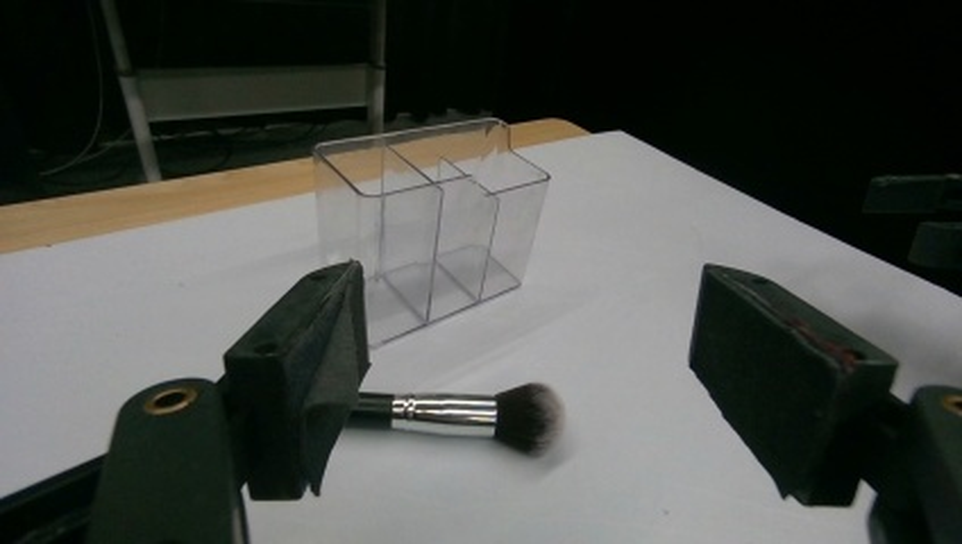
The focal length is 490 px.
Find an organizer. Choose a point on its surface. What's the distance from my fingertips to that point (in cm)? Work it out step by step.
Where the fingertips would meet: pixel (523, 305), depth ≈ 11.4 cm
Organizer: pixel (429, 191), depth ≈ 24.2 cm
Forward = object depth − fingertip depth = 24.2 − 11.4 = 12.8 cm
Right of the fingertips ≈ -3.5 cm
Down from the fingertips ≈ -4.7 cm
Straight-line distance = √(forward² + right² + down²) = √(12.8² + (-3.5)² + (-4.7)²) = 14.1 cm
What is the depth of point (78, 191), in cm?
146.7
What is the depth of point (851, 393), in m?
0.065
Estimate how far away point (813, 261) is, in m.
0.450
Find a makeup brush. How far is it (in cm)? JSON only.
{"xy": [516, 415], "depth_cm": 24.1}
